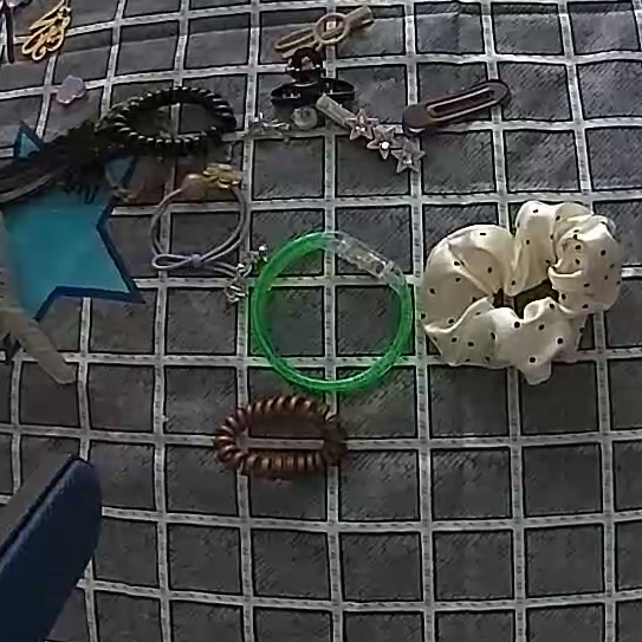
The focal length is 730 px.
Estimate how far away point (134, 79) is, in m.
0.385
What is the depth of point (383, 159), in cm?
36.6
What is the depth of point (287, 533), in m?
0.322
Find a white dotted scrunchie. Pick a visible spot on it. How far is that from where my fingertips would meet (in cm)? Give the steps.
Where the fingertips would meet: at (409, 454), depth ≈ 12.9 cm
White dotted scrunchie: at (523, 289), depth ≈ 33.1 cm
Forward = object depth − fingertip depth = 33.1 − 12.9 = 20.2 cm
Right of the fingertips ≈ 5.4 cm
Down from the fingertips ≈ -2.0 cm
Distance = √(forward² + right² + down²) = √(20.2² + 5.4² + (-2.0)²) = 21.0 cm
